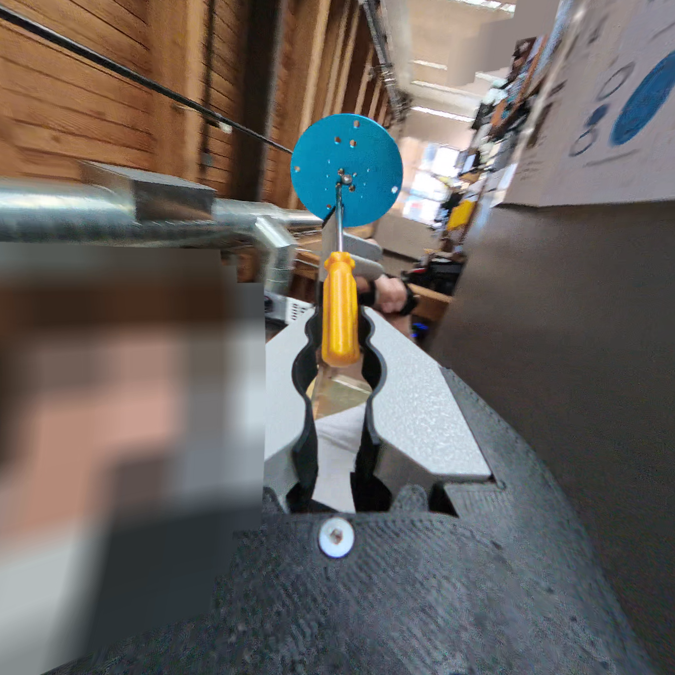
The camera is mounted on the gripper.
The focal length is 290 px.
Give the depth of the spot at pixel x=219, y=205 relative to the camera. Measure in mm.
~2385 millimeters.
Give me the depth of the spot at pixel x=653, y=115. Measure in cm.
~13.6 centimeters.
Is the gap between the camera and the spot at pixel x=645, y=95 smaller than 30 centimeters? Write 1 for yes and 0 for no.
1
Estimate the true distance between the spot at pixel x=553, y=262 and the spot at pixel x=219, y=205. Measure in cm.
~266.5 centimeters.
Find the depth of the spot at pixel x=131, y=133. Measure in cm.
~215.4 centimeters.
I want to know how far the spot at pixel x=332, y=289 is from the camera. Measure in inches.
~5.8 inches.
